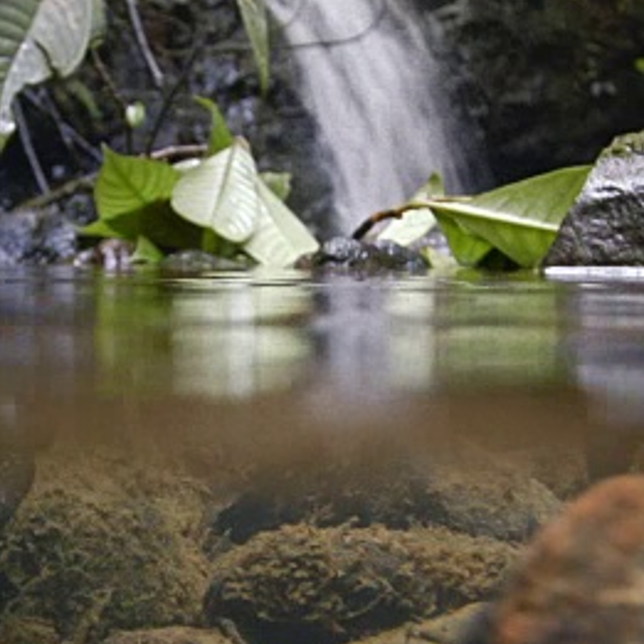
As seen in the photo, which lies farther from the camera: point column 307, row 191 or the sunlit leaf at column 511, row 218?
point column 307, row 191
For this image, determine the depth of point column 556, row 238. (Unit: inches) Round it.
64 in
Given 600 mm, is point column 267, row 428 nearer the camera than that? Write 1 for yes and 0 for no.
0
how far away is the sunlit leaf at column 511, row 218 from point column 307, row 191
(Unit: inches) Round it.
33 in
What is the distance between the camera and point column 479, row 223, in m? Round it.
1.70 m
